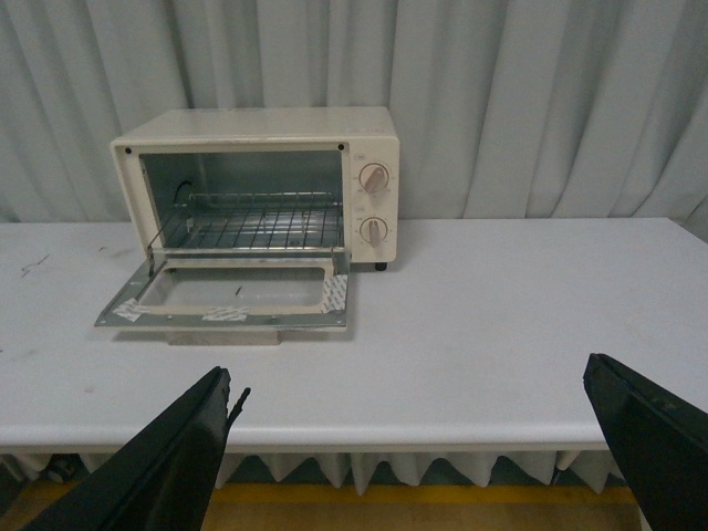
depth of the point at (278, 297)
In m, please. 0.573 m.
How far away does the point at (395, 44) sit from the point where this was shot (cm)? About 64.1 cm.
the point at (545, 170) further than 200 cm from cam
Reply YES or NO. NO
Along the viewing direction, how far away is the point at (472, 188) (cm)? I'd estimate 75.7 cm.
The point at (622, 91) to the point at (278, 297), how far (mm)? ~608 mm
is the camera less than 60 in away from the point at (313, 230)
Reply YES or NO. YES
